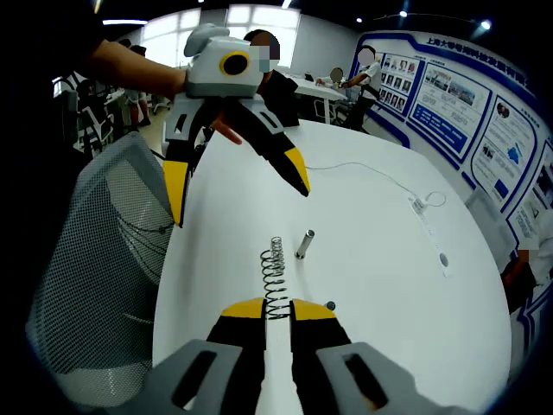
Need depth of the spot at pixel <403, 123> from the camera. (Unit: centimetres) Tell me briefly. The distance between the lens and the spot at pixel <403, 123> is 210.7cm.
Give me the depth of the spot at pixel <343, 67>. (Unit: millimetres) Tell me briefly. From the viewpoint of this photo, the spot at pixel <343, 67> is 3199mm away.
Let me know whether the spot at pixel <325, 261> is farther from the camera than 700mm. No
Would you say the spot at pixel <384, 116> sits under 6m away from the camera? Yes
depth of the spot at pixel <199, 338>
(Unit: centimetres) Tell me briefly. The spot at pixel <199, 338> sits 17.0cm from the camera.
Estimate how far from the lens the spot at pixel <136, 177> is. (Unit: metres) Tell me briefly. The estimated depth of the spot at pixel <136, 177> from the camera is 0.229m.
